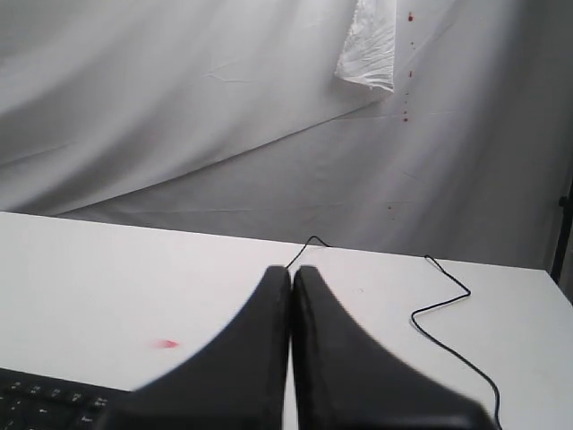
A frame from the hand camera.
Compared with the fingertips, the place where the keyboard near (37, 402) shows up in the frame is lower.
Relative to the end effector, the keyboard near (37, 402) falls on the left.
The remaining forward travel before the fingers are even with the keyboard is 16.7 centimetres.
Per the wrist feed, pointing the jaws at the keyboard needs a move down.
